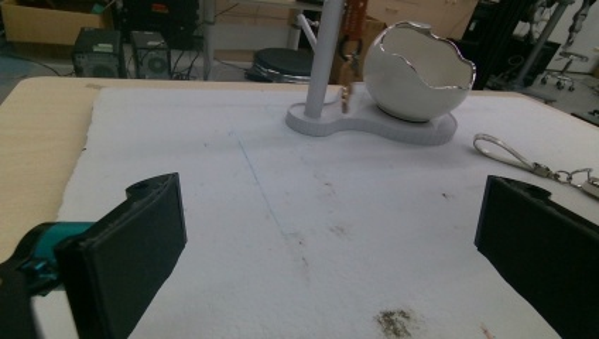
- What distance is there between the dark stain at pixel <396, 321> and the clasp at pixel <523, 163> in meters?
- 0.305 m
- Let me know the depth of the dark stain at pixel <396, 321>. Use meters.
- 0.178 m
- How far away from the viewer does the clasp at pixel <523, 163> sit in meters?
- 0.370 m
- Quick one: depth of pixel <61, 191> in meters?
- 0.239 m
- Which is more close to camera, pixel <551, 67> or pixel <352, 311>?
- pixel <352, 311>
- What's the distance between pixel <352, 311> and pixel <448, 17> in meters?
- 3.660 m
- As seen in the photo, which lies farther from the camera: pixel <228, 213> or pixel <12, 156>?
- pixel <12, 156>
